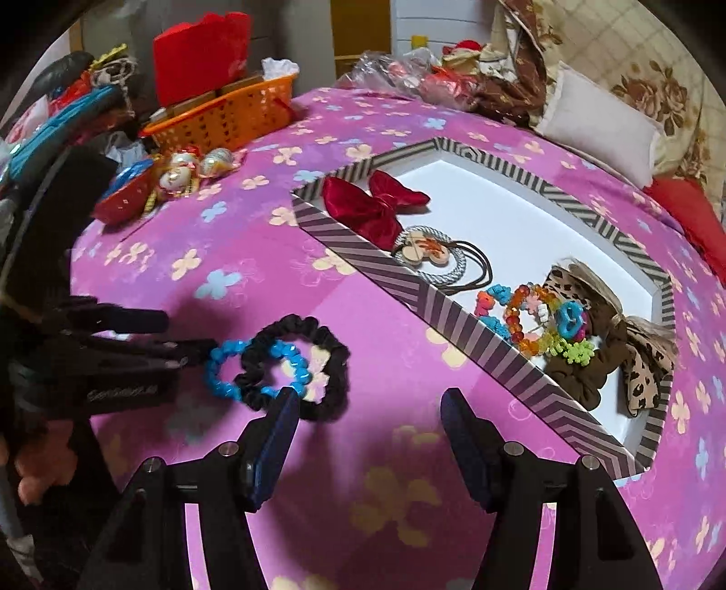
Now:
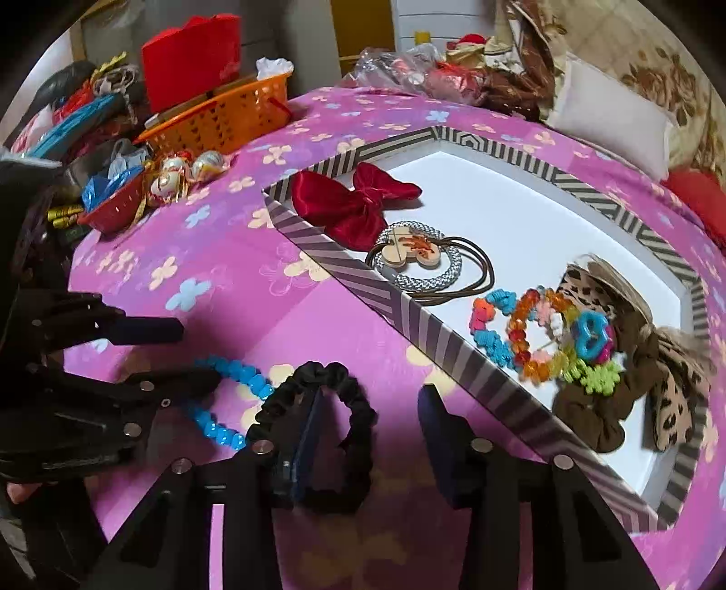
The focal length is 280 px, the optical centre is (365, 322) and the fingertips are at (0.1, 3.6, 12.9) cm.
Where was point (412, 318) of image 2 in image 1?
[436, 305]
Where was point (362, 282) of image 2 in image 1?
[392, 275]
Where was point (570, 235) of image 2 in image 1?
[554, 240]
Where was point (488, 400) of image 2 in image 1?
[493, 368]
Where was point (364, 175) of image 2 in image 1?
[380, 183]
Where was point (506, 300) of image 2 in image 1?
[503, 293]
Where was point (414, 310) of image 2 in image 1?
[439, 299]
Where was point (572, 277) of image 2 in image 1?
[556, 276]
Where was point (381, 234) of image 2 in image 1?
[399, 236]
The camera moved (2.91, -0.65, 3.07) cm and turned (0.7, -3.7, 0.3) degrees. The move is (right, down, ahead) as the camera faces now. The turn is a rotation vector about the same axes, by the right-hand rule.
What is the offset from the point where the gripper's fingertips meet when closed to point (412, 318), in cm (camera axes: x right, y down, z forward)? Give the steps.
Same point in image 1: (436, 305)
Lens distortion: small
With the camera's turn undone = (436, 305) rotated by (-0.7, 3.7, -0.3) degrees = (455, 308)
Shift in x = 455 - 412 = 43 px
Pixels from centre = 455 - 365 = 90 px
Depth = (focal length * move right - pixels from centre * move ahead) / shift = (280 * 2.91 - 90 * 3.07) / 43 = (814.8 - 276.3) / 43 = 538.5 / 43 = 12.5 cm
Right of the camera = (x - centre x) * depth / focal length = (412 - 365) * 12.5 / 280 = 2.1 cm
Down from the camera = (y - centre y) * depth / focal length = (318 - 322) * 12.5 / 280 = -0.2 cm
From the fingertips = (right, down, depth) - fingertips = (2.1, -0.2, 12.5) - (0.1, 3.6, 12.9) = (2.0, -3.8, -0.4) cm
Between the fingers? no
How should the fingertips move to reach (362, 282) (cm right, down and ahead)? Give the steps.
Same point in image 1: (392, 275)
Lens distortion: small
With the camera's turn undone = (392, 275) rotated by (-0.7, 3.7, -0.3) degrees = (410, 278)
Shift in x = 410 - 362 = 48 px
Pixels from centre = 410 - 365 = 45 px
Depth = (focal length * move right - pixels from centre * move ahead) / shift = (280 * 2.91 - 45 * 3.07) / 48 = (814.8 - 138.15) / 48 = 676.65 / 48 = 14.1 cm
Right of the camera = (x - centre x) * depth / focal length = (362 - 365) * 14.1 / 280 = -0.2 cm
Down from the camera = (y - centre y) * depth / focal length = (282 - 322) * 14.1 / 280 = -2.0 cm
From the fingertips = (right, down, depth) - fingertips = (-0.2, -2.0, 14.1) - (0.1, 3.6, 12.9) = (-0.3, -5.6, 1.2) cm
Between the fingers? no
